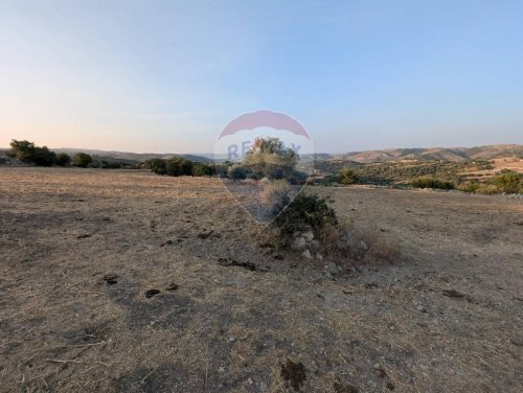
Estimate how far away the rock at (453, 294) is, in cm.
427.3
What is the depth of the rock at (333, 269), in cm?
496.1
